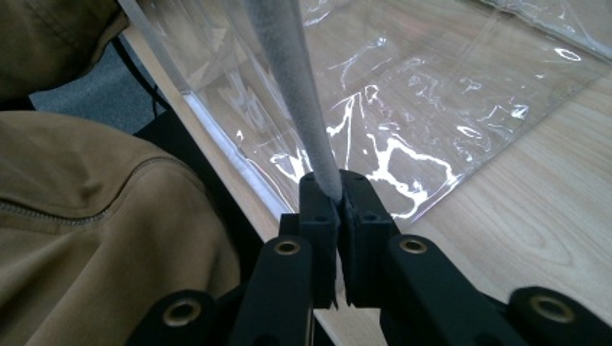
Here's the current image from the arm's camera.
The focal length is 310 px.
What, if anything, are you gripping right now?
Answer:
A long pale grey strip
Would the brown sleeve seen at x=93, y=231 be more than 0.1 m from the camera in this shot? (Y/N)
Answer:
Y
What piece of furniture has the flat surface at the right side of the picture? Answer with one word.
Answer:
Table
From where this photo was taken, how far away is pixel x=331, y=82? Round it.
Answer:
That's 0.25 m.
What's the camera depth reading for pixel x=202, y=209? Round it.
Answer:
Its depth is about 0.22 m.
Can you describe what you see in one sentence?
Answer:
A black gripper holds a long pale grey strip over a light wood table with clear, shiny plastic on it, while brown clothing fills the left side.
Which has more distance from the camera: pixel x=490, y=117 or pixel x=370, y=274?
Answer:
Pixel x=490, y=117 is further.
